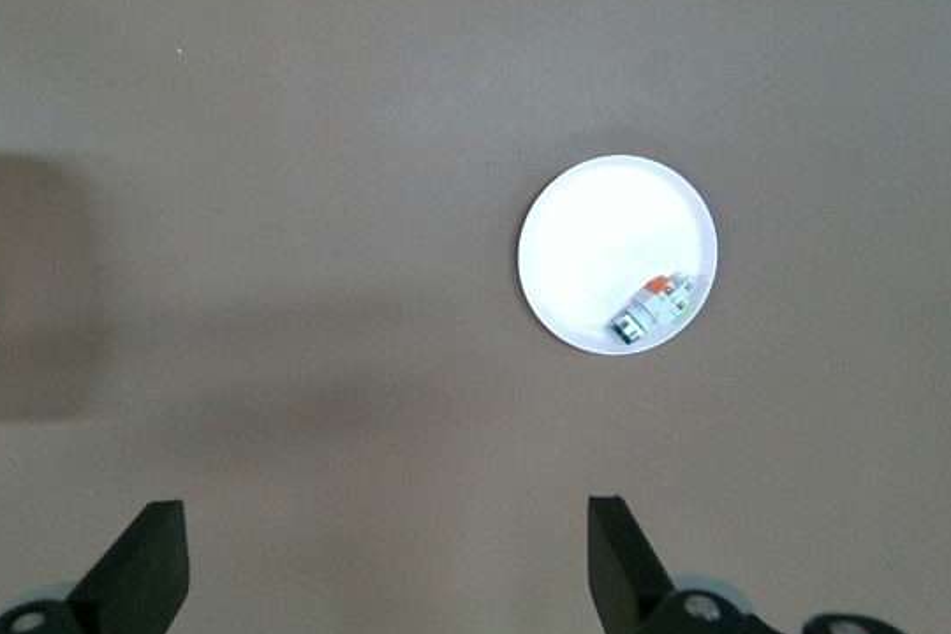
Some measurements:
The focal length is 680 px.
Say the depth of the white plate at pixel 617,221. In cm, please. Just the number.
63.5
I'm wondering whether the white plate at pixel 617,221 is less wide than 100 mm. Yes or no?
no
